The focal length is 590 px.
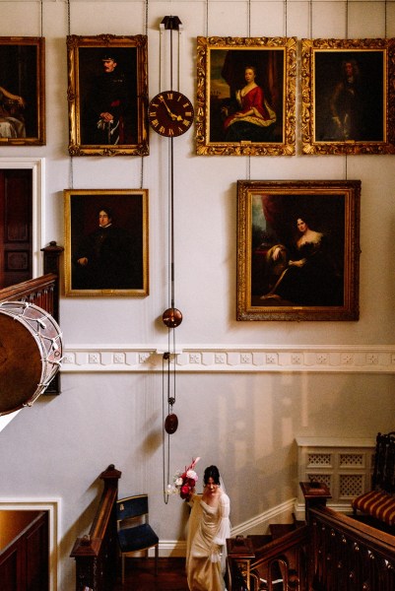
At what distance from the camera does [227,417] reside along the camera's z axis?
7469 mm

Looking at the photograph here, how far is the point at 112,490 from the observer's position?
7.18 metres

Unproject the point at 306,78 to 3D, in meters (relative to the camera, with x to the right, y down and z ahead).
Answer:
(1.33, -2.65, 7.21)

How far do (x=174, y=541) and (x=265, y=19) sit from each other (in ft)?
21.6

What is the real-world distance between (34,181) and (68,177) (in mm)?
412

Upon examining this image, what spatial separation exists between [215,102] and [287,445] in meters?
4.36

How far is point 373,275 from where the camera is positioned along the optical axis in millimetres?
7387

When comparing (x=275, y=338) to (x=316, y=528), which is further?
(x=275, y=338)

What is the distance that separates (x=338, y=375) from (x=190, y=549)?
2.77 m

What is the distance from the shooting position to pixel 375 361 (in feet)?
24.3

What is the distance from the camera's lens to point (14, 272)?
7402 millimetres

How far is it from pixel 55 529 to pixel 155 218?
4.12 m

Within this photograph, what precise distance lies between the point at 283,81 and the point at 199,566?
5.64 m

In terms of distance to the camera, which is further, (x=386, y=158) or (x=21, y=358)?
(x=386, y=158)

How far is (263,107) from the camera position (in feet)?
23.8

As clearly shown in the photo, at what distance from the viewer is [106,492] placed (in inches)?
281

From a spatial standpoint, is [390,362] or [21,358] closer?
[21,358]

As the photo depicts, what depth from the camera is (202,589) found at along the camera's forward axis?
20.2 feet

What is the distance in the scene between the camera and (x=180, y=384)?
748 cm

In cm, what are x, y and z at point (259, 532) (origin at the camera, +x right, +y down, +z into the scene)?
(78, 299, 746)

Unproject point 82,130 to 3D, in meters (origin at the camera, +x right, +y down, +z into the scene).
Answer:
(-1.41, -2.02, 7.25)
